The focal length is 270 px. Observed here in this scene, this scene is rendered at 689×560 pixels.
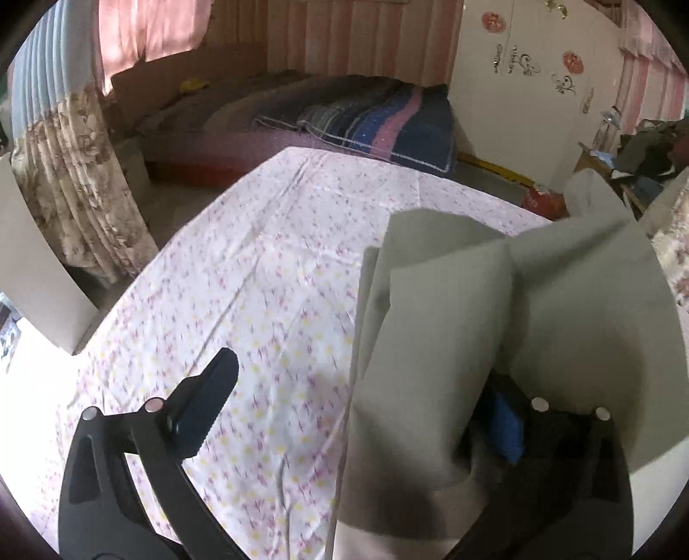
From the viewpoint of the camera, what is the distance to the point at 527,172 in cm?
193.7

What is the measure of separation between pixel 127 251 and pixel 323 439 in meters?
1.180

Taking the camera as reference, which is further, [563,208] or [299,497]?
[563,208]

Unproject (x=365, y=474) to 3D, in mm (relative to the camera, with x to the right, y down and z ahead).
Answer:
(8, 80, 85)

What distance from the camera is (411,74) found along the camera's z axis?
215.0cm

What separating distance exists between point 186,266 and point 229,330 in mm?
79

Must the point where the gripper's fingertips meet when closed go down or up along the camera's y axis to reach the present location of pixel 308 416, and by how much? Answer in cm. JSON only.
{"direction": "down", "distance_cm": 4.2}

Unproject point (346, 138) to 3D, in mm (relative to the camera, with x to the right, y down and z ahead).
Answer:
(6, -583, 1018)

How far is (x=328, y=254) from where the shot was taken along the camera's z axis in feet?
0.695

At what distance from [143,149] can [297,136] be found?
4.410 ft

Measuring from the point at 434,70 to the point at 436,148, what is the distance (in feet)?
6.507

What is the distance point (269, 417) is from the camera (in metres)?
0.129

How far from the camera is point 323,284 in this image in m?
0.192

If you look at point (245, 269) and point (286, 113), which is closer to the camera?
point (245, 269)

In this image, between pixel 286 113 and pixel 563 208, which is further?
pixel 563 208

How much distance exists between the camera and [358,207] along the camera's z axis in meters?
0.256

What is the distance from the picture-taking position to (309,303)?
18.0 cm

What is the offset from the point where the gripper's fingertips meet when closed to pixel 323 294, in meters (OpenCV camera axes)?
(-0.014, -0.022, 0.056)

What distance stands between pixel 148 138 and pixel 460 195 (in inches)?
78.47

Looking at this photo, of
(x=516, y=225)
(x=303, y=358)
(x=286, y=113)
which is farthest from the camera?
(x=286, y=113)

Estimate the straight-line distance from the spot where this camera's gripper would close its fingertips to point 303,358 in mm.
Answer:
38

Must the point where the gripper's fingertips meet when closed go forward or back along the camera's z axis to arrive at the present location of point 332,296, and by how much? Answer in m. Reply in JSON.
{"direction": "forward", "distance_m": 0.055}

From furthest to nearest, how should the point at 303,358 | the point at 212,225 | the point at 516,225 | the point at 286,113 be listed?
the point at 286,113 → the point at 516,225 → the point at 212,225 → the point at 303,358

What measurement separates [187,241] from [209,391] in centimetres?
18.2

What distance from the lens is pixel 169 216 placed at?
1355mm

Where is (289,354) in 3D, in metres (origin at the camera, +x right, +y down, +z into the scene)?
(-0.034, 0.048, 0.156)

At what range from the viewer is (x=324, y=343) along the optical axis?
16.3 cm
